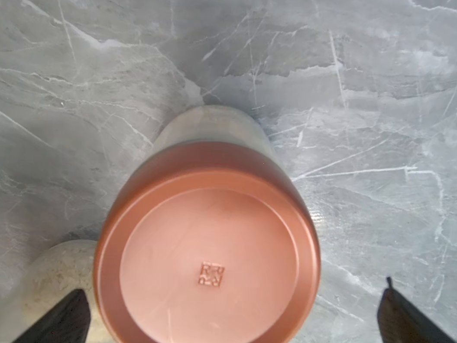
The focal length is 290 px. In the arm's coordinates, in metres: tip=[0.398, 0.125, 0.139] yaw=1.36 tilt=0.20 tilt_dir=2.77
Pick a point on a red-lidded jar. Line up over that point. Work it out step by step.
Red-lidded jar: pixel (208, 267)
Spot straight below the gripper: (234, 276)
Error right in the picture ≈ -0.009 m
Error up in the picture ≈ 0.003 m
Picture right, in the arm's axes = (cos(yaw), sin(yaw)) = (cos(1.36), sin(1.36)) = (0.209, 0.978)
Picture up, in the arm's axes = (-sin(yaw), cos(yaw)) = (-0.978, 0.209)
Move = error right × picture right + error up × picture up = -0.009 × (0.209, 0.978) + 0.003 × (-0.978, 0.209) = (-0.005, -0.008) m
New position = tip + move = (0.398, 0.125) + (-0.005, -0.008) = (0.393, 0.117) m
Length of the move = √((-0.005)² + (-0.008)²) = 0.009 m
Lined up before the move (within 0.02 m)? 0.009 < 0.02, so yes
